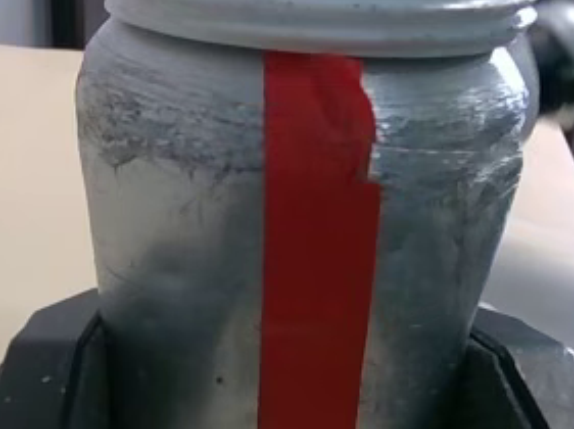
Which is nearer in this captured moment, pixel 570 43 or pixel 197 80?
pixel 197 80

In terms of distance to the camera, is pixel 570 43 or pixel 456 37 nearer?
pixel 456 37

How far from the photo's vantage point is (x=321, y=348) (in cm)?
7.1

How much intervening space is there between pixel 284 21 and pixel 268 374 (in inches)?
1.20

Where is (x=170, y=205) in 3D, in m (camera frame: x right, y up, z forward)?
(-0.010, 0.001, 0.069)

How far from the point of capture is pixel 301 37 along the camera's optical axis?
6.6cm

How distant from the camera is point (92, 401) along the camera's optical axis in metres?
0.076

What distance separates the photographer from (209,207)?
67mm

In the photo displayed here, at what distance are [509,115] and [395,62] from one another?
1.3 cm

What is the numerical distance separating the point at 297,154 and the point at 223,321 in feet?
0.055

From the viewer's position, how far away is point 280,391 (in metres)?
0.073

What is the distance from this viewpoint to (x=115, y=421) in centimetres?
8.5

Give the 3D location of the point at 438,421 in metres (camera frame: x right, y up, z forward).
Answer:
(0.015, -0.021, 0.082)

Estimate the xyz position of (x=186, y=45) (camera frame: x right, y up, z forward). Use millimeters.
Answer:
(-9, 14, 69)

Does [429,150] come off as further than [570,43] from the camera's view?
No

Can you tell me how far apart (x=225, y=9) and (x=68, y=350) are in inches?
1.40

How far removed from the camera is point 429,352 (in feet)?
0.250

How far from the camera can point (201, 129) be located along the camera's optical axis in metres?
0.066

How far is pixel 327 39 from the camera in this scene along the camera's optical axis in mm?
66

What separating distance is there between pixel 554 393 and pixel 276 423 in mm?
25
